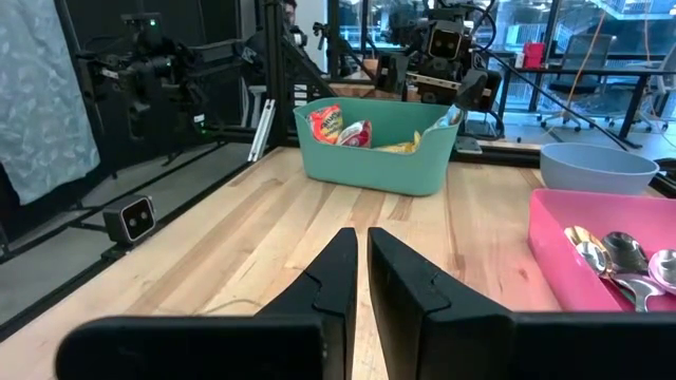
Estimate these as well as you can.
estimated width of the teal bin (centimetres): 24.8
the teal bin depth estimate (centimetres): 54.0
